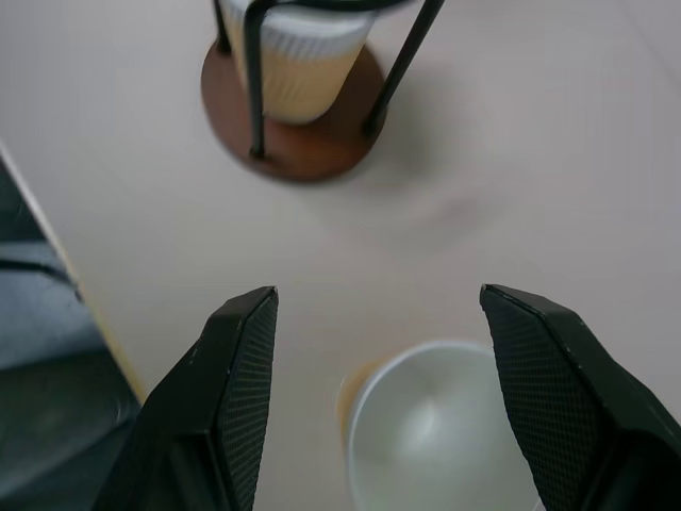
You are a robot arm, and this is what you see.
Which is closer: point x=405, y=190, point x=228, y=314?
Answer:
point x=228, y=314
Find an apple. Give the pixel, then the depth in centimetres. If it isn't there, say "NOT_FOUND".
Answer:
NOT_FOUND
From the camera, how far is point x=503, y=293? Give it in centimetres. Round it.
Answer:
10 centimeters
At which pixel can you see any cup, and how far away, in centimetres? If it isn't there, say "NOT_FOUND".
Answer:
x=438, y=424, 23 centimeters
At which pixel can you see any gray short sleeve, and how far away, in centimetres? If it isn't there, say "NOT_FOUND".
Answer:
NOT_FOUND
